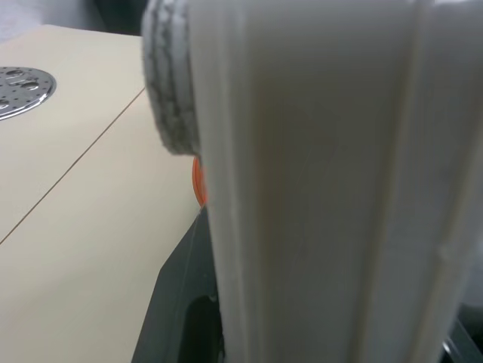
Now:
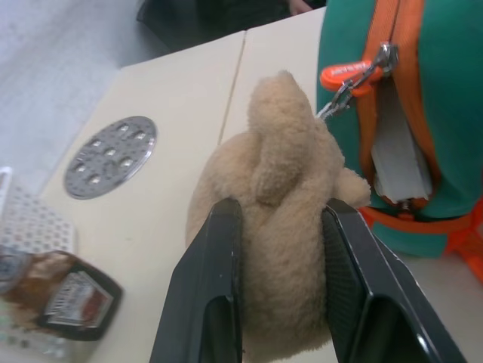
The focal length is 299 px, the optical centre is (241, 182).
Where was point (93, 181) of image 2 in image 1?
out of view
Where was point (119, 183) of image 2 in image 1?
out of view
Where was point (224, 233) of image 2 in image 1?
on the gripper
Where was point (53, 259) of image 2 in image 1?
out of view
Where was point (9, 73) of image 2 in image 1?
out of view
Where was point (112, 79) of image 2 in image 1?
[27, 28]
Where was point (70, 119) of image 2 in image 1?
out of view
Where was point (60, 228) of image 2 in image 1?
out of view
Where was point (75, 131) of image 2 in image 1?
out of view
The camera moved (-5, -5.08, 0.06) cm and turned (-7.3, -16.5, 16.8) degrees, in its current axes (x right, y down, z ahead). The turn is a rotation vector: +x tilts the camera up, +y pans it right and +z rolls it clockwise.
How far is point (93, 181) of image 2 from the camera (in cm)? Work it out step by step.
In image 1: out of view, so can't triangulate
Estimated depth ≈ 50.8 cm
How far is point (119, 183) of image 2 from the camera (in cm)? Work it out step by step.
In image 1: out of view, so can't triangulate
Estimated depth ≈ 48.0 cm
